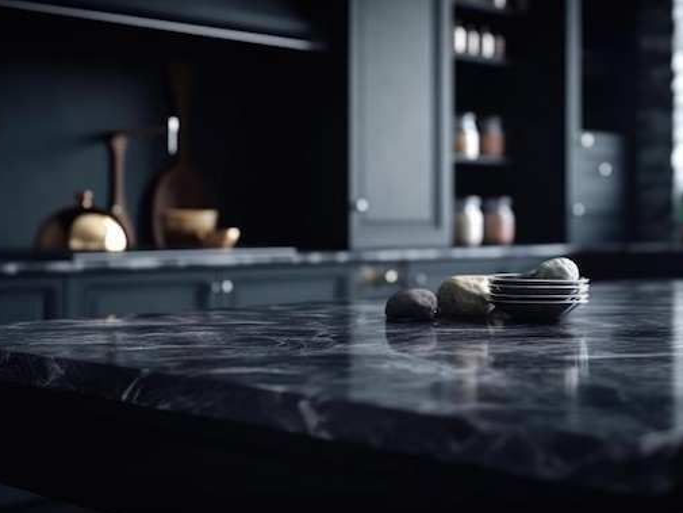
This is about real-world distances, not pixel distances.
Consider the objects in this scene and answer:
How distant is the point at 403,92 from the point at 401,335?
366cm

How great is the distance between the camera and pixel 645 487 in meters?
0.84

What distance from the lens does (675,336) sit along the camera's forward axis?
1.65m

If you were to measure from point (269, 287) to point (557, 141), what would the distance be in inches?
83.3

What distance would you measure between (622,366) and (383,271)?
11.8 ft

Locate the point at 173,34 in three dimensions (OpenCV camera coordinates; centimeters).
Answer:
(-66, -87, 472)

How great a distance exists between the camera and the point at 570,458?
88 centimetres

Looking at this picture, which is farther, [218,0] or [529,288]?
[218,0]

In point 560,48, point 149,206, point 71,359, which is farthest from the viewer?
point 560,48

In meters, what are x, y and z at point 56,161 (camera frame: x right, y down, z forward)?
(-1.09, -0.36, 4.60)

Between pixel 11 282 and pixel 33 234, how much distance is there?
903 mm

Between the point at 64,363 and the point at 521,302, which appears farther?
the point at 521,302

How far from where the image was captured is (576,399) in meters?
1.05

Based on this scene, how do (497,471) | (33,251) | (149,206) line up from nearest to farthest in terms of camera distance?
1. (497,471)
2. (33,251)
3. (149,206)

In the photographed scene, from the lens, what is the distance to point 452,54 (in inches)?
214

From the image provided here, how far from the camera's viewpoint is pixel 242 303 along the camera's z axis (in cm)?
431

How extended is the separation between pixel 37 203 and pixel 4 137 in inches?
10.8

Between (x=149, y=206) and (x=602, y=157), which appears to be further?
(x=602, y=157)

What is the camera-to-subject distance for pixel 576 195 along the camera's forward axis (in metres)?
6.00

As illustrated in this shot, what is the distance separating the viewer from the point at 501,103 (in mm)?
6255

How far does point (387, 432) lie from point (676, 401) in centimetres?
26

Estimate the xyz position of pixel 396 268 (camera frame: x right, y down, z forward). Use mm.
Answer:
(228, 50, 4938)

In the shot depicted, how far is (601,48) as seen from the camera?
660cm
